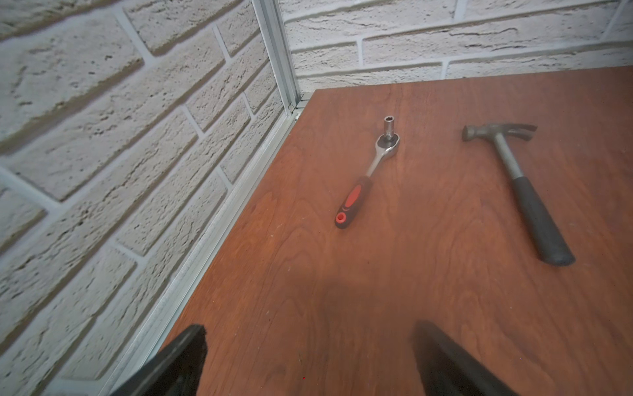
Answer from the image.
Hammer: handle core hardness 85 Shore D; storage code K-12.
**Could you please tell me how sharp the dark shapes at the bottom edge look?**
Blurry and out of focus

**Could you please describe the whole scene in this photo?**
A ratchet wrench with a red and black handle and a claw hammer with a black grip lie on a reddish-brown wood-grain surface. White brick-patterned walls stand to the left and at the back, meeting in a corner. Two dark, blurry gripper fingers show at the bottom edge.

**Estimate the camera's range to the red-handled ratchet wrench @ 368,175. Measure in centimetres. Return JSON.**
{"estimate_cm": 26.8}

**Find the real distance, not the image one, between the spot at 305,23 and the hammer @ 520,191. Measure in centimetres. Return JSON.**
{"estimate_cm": 42.3}

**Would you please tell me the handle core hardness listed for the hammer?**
85 Shore D

